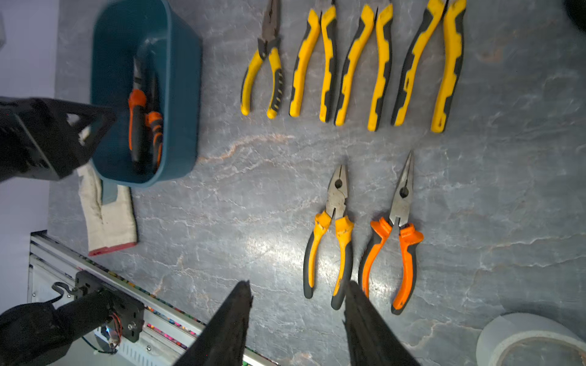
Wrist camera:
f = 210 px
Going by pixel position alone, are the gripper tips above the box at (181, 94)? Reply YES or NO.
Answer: NO.
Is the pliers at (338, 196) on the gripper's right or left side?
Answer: Right.
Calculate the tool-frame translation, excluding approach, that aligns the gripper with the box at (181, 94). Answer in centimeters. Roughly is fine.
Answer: Left 16 cm / up 6 cm.
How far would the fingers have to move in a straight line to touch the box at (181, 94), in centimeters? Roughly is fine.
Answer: 29 cm.
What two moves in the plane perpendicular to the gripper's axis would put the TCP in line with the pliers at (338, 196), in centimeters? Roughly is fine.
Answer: Right 5 cm / down 4 cm.
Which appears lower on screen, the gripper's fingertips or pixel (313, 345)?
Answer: Pixel (313, 345).
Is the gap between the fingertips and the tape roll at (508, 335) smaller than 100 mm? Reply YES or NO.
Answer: NO.
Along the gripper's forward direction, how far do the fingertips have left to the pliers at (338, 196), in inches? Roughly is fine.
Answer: 6 in.
